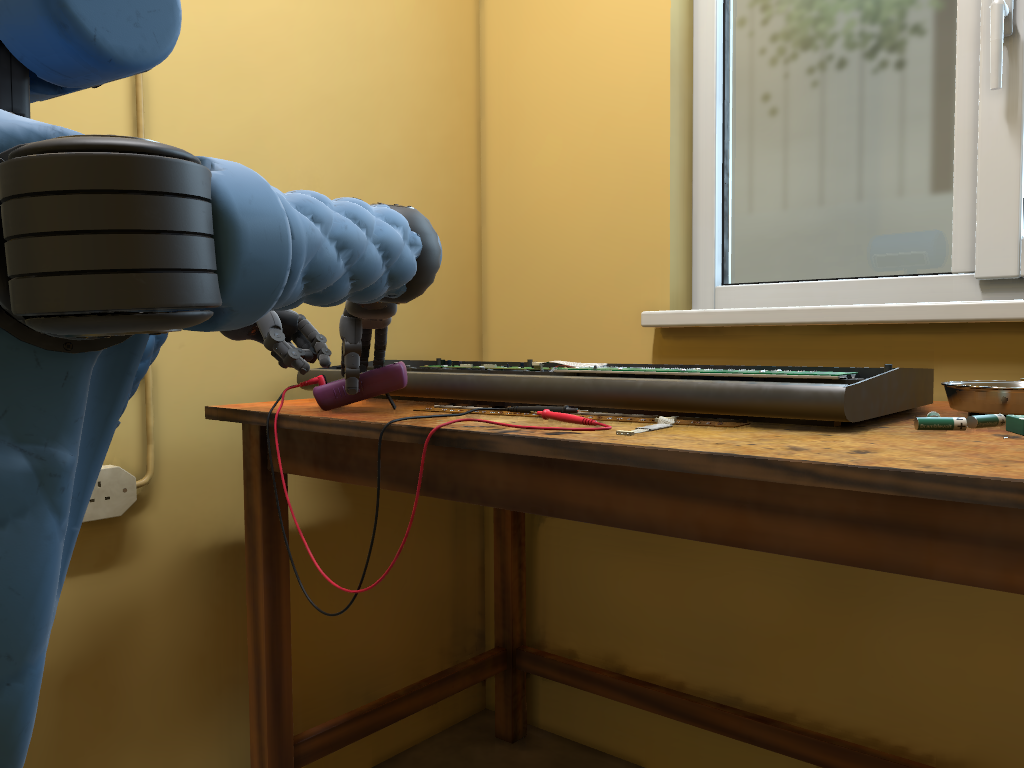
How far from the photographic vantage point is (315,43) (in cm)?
152.1

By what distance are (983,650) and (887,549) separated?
0.74 m

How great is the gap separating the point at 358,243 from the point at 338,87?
3.517 ft

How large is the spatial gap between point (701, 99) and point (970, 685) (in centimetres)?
112.2

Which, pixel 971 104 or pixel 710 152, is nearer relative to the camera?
pixel 971 104

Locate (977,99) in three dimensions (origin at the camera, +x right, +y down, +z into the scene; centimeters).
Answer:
(73.5, -44.9, 131.4)

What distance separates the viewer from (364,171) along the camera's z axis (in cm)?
161.8

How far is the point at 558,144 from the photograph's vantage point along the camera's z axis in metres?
1.73

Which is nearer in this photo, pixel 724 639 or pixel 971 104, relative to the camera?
pixel 971 104

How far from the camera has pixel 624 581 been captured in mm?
1679

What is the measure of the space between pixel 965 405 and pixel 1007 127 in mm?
557

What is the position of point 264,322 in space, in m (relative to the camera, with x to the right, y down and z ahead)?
(-0.343, -0.085, 1.153)

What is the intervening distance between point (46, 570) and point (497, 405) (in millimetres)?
804

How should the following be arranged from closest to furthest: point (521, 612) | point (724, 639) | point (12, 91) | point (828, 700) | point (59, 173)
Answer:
1. point (59, 173)
2. point (12, 91)
3. point (828, 700)
4. point (724, 639)
5. point (521, 612)

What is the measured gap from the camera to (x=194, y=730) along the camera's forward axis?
1.38 m

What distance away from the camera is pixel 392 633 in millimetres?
1709

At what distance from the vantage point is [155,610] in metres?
1.32

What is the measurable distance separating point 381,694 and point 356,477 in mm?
742

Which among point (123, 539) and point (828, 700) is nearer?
point (123, 539)

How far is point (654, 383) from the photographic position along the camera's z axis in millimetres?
1003

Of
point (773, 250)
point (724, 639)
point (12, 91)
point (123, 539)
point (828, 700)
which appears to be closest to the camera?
point (12, 91)

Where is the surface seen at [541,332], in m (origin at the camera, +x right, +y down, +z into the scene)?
(0.063, -0.111, 1.785)

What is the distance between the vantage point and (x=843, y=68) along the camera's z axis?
305.4 cm
